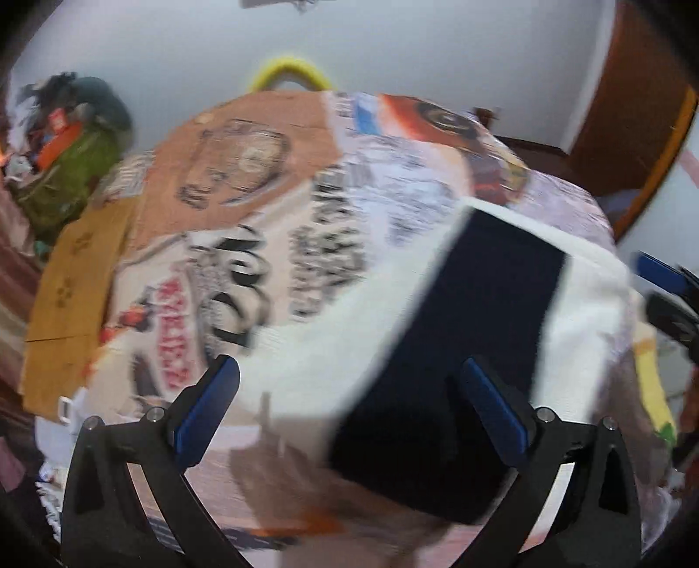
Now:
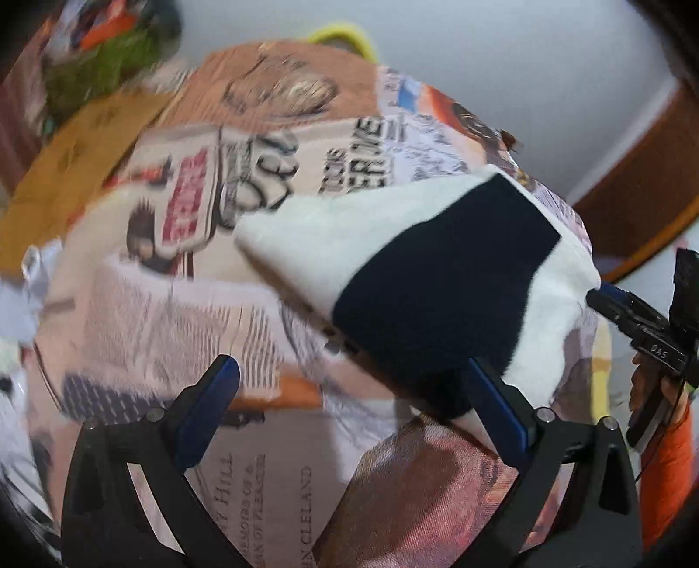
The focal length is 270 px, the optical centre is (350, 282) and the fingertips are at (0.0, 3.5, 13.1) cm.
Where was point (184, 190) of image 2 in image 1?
[168, 326]
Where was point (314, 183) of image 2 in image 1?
[289, 283]
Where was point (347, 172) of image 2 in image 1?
[319, 255]
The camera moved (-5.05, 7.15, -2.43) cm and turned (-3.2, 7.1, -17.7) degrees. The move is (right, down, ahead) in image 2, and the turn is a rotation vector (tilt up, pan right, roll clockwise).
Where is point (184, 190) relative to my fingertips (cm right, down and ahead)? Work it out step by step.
Match in image 1: (168, 326)
Lens distortion: too large to triangulate
Depth ≈ 25.1 cm
Right of the camera ≈ -18.9 cm
Down from the camera ≈ -10.5 cm
From the fingertips = (right, down, depth) - fingertips = (-18.9, -10.5, 25.1) - (0.0, 3.5, 13.1) = (-18.9, -14.0, 12.0) cm
If I closed now, would that point be between the fingertips? no
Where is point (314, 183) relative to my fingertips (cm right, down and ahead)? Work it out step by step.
Match in image 1: (289, 283)
Lens distortion: too large to triangulate
Depth ≈ 28.4 cm
Right of the camera ≈ -4.0 cm
Down from the camera ≈ -11.0 cm
From the fingertips = (right, down, depth) - fingertips = (-4.0, -11.0, 28.4) - (0.0, 3.5, 13.1) = (-4.0, -14.5, 15.3) cm
If I closed now, would that point be between the fingertips? no
